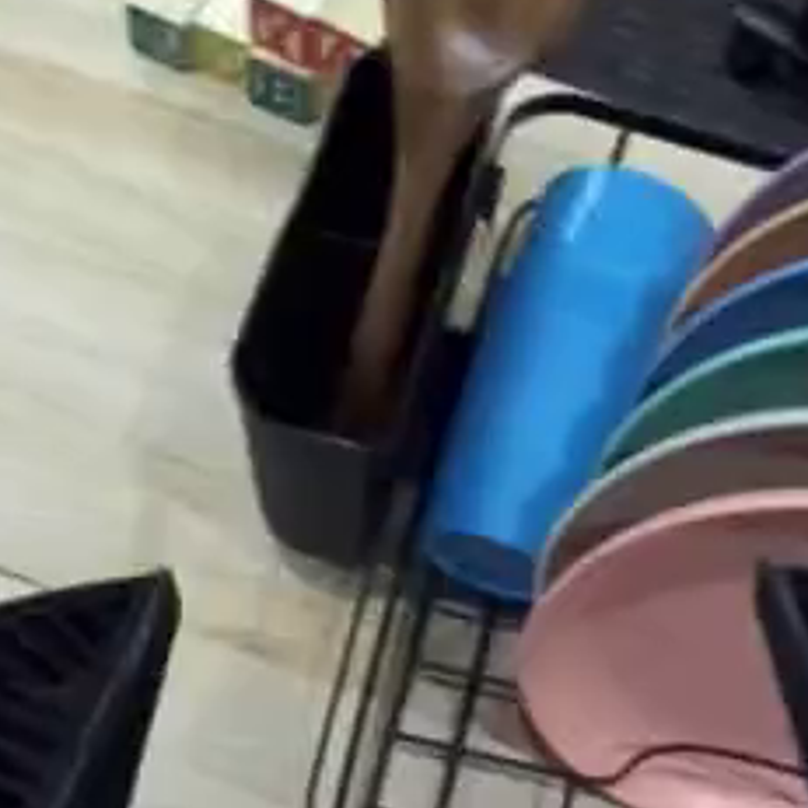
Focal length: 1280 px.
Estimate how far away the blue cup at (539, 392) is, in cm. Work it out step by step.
Real size ~ 16.3 cm
Endpoints: (449, 575), (649, 174)
Apparent size = sqrt((649 - 449)**2 + (575 - 174)**2) = 448 px
Distance = focal length * real size / apparent size = 1280 * 16.3 / 448 = 46.6 cm
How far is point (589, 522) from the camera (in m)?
0.382
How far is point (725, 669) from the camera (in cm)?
41.0
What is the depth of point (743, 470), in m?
0.349
